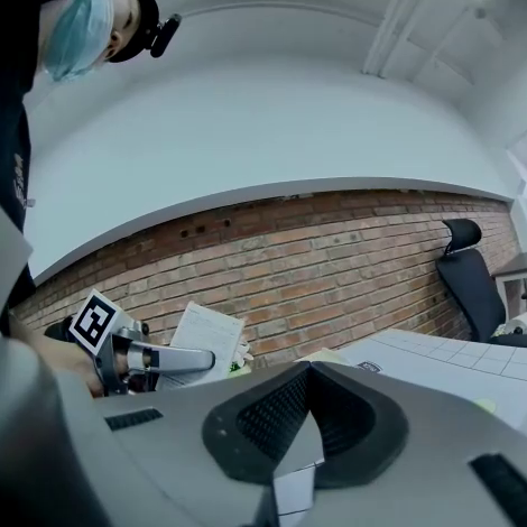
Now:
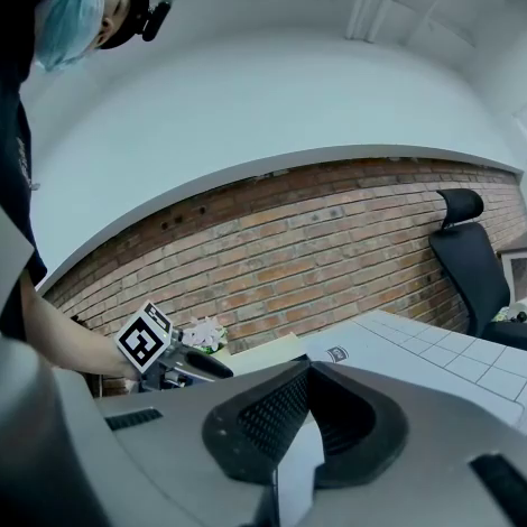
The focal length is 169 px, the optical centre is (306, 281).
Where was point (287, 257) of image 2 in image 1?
[310, 276]
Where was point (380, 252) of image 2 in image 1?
[393, 275]
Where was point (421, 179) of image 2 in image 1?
[426, 210]
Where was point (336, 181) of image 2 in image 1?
[355, 207]
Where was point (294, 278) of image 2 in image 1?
[316, 296]
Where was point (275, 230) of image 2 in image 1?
[299, 249]
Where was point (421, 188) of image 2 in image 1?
[426, 218]
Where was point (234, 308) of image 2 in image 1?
[256, 324]
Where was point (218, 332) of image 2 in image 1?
[244, 348]
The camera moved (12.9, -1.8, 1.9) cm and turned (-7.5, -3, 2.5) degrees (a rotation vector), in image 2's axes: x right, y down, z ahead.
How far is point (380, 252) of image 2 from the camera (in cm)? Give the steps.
In image 1: (393, 275)
Lens distortion: too large to triangulate
Estimated depth ≈ 72.3 cm
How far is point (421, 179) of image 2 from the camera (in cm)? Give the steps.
In image 1: (426, 210)
Lens distortion: too large to triangulate
Estimated depth ≈ 76.7 cm
